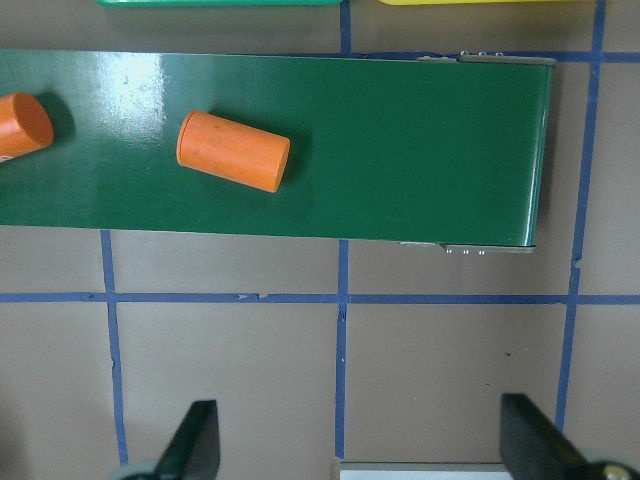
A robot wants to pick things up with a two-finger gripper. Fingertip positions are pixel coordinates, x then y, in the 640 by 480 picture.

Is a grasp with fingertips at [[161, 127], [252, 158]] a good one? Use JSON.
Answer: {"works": false, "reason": "finger_hits_object"}

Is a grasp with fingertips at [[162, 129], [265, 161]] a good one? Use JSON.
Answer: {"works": false, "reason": "finger_hits_object"}

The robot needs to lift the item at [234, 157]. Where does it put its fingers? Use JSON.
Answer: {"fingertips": [[226, 190], [247, 112]]}

